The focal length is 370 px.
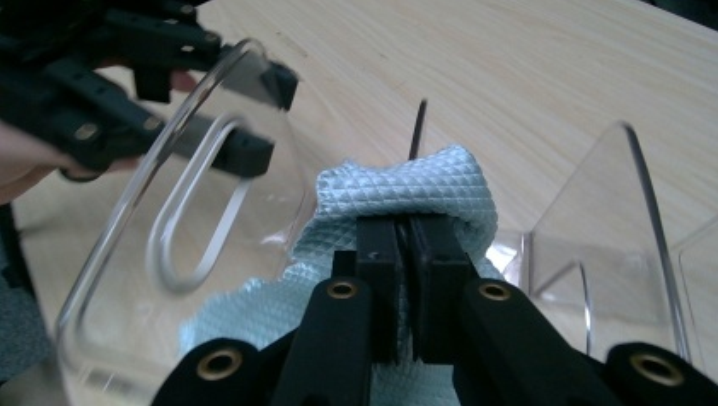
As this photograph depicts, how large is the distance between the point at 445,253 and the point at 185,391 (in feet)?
0.171

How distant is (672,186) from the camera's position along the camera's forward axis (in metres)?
0.269

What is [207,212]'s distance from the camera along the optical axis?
28.4 centimetres

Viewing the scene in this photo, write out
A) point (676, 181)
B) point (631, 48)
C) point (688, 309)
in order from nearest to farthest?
point (688, 309) < point (676, 181) < point (631, 48)

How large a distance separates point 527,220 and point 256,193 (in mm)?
203

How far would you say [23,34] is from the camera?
0.464 feet

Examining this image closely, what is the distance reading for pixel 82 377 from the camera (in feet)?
0.739

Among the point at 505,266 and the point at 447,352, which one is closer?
the point at 447,352

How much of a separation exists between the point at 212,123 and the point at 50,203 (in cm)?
24.3

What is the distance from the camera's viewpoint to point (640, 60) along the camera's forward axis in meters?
0.342

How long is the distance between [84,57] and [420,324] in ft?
0.596

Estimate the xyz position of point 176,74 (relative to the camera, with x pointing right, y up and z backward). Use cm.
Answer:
(-9.8, 6.9, -19.8)

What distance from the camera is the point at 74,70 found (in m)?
0.144

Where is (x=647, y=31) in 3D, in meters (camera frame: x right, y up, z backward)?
(0.283, 0.169, -0.362)

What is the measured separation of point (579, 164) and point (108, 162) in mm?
303

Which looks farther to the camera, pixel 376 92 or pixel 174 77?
pixel 376 92

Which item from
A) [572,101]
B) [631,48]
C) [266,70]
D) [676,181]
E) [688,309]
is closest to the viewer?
[266,70]

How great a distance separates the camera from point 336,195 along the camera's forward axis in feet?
0.314

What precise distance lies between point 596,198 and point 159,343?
12.43 inches

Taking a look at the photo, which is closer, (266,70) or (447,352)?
(447,352)

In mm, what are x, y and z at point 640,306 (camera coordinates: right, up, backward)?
(174, -64, -227)

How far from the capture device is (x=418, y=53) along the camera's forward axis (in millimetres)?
368

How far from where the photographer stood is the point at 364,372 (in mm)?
51
